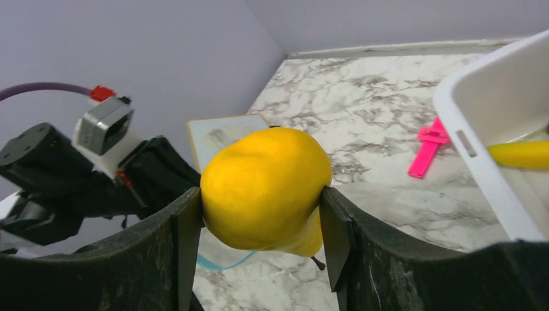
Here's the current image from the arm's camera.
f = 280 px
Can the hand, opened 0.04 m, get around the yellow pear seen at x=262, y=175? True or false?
false
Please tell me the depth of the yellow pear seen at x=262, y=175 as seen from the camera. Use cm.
The depth is 12.3 cm.
